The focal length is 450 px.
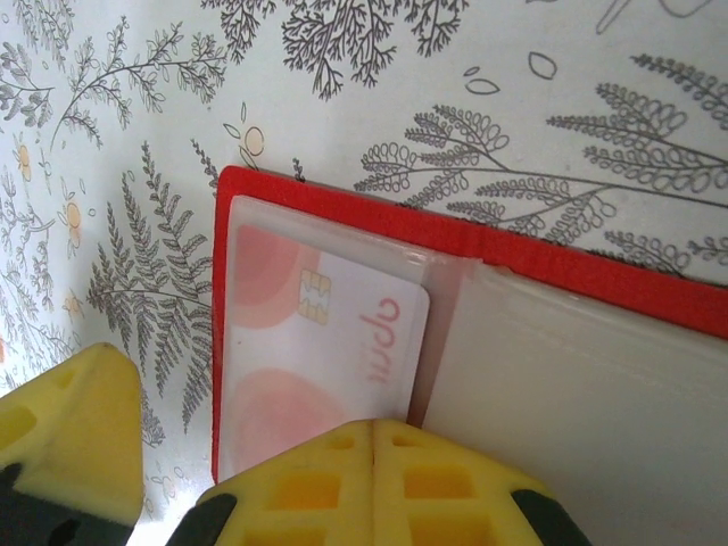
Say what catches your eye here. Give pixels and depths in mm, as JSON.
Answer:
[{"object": "flat red card holder", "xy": [342, 197], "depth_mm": 93}, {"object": "whitish red-blotched credit card", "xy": [331, 354], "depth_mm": 98}]

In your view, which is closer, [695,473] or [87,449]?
[695,473]

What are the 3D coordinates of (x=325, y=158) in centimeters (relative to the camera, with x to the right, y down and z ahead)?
(-0.9, -2.6, 10.1)

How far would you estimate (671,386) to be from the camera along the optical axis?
0.203 ft

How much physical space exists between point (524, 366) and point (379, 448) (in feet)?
0.093

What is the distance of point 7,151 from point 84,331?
110 mm

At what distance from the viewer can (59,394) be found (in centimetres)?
9.6

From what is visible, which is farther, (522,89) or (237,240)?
(237,240)

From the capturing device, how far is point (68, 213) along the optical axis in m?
0.195

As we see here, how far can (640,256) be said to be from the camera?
6.7 centimetres

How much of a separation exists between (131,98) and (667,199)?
15.7cm

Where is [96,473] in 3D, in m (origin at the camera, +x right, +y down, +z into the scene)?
(-0.058, 0.043, 0.095)

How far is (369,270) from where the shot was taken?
88mm

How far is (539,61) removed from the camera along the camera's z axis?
71 mm

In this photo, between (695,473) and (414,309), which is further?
(414,309)

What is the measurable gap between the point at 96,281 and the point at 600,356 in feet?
0.637

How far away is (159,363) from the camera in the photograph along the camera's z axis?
0.541 feet

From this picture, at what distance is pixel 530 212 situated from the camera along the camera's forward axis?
76 mm
